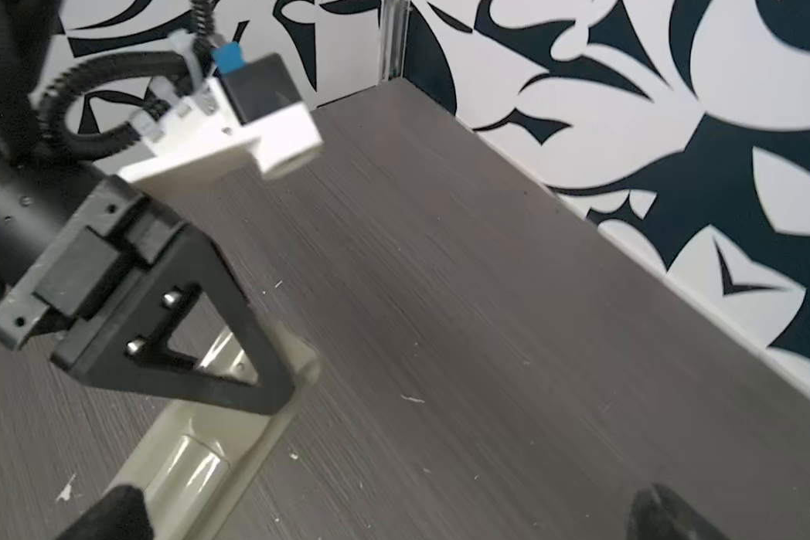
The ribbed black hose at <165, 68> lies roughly 19.7 cm from the fingertips.
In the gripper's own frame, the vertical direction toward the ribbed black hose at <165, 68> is up.
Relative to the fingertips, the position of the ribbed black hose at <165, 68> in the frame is higher.
